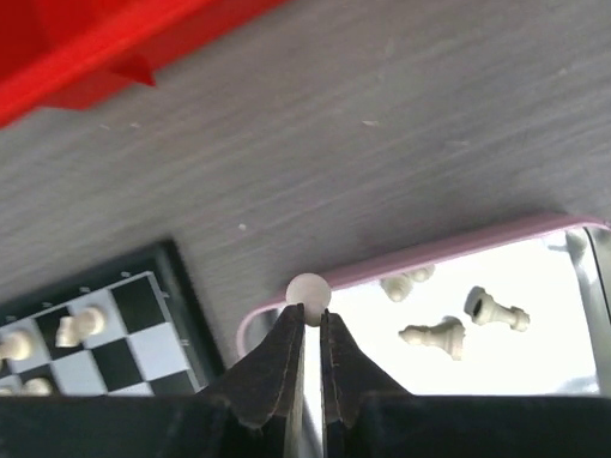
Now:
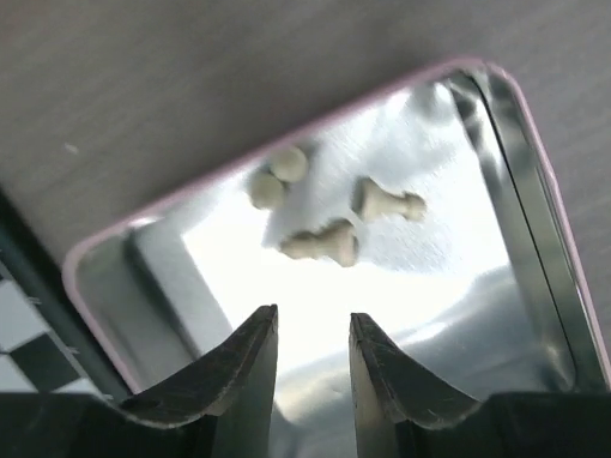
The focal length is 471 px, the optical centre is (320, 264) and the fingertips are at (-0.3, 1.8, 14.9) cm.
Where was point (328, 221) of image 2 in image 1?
[443, 319]
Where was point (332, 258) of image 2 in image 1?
[443, 349]
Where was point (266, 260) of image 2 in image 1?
[386, 343]
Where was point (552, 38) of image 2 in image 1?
out of view
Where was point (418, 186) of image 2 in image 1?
[525, 304]
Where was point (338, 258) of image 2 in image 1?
[449, 350]
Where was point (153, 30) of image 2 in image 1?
[331, 151]
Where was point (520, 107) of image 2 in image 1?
out of view
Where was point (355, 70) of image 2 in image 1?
[485, 206]
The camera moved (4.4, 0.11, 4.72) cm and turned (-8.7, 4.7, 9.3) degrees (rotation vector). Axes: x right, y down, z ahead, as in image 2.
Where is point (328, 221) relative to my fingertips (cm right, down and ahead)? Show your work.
In image 1: (443, 319)
Lens distortion: small
Corrected for the turn = (443, 319) rotated by (8.7, -4.7, -9.3) degrees = (404, 230)
Disparity in x = 404 - 328 = 76 px
Pixels from centre = 404 - 320 = 84 px
Depth = (focal length · move right - pixels from centre · move ahead) / disparity = (471 · 4.4 - 84 · 4.72) / 76 = (2072.4 - 396.48) / 76 = 1675.92 / 76 = 22.1 cm
Right of the camera = (x - centre x) · depth / focal length = (328 - 320) · 22.1 / 471 = 0.4 cm
Down from the camera = (y - centre y) · depth / focal length = (221 - 264) · 22.1 / 471 = -2.0 cm
Offset = (right, down, depth) - fingertips = (0.4, -2.0, 22.1) - (-0.3, 1.8, 14.9) = (0.7, -3.8, 7.2) cm
Between the fingers? no
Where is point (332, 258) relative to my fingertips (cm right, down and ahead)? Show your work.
In image 1: (443, 349)
Lens distortion: small
Corrected for the turn = (443, 349) rotated by (8.7, -4.7, -9.3) degrees = (407, 259)
Disparity in x = 407 - 332 = 75 px
Pixels from centre = 407 - 320 = 87 px
Depth = (focal length · move right - pixels from centre · move ahead) / disparity = (471 · 4.4 - 87 · 4.72) / 75 = (2072.4 - 410.64) / 75 = 1661.76 / 75 = 22.2 cm
Right of the camera = (x - centre x) · depth / focal length = (332 - 320) · 22.2 / 471 = 0.6 cm
Down from the camera = (y - centre y) · depth / focal length = (258 - 264) · 22.2 / 471 = -0.3 cm
Offset = (right, down, depth) - fingertips = (0.6, -0.3, 22.2) - (-0.3, 1.8, 14.9) = (0.9, -2.1, 7.3) cm
Between the fingers? no
